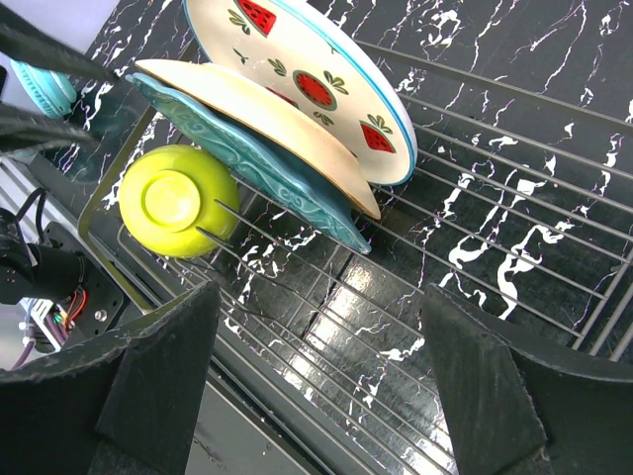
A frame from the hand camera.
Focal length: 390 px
versus the teal plate at pixel (267, 165), is the yellow-green bowl at pixel (172, 187) farther or closer in camera depth? Format: JSON
=> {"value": "farther"}
If the dish rack at pixel (321, 311) stays put, which way does the yellow-green bowl at pixel (172, 187) go to reach it, right or left? Format: JSON
=> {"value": "right"}
If the robot picked up the yellow-green bowl at pixel (172, 187), would it need to carry it left or right to reach the teal plate at pixel (267, 165)? Format: JSON
=> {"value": "right"}
